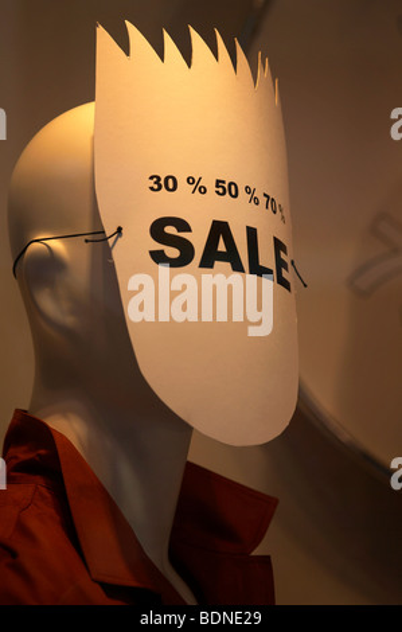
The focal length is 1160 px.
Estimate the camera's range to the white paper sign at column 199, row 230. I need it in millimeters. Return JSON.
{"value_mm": 863}
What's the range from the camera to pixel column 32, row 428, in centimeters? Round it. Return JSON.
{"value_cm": 91}
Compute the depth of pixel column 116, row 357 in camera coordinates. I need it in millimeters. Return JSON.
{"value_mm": 902}
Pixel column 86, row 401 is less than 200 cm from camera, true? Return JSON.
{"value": true}
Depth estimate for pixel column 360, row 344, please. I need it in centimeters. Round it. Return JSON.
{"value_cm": 122}
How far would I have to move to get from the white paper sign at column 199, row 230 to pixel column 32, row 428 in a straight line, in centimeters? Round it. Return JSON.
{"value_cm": 21}
